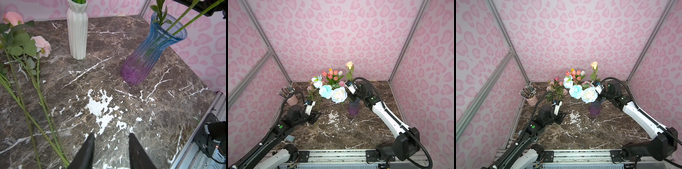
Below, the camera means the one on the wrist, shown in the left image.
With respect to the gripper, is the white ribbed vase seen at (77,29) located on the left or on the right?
left
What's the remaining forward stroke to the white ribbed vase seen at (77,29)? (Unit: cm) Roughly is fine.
approximately 25 centimetres
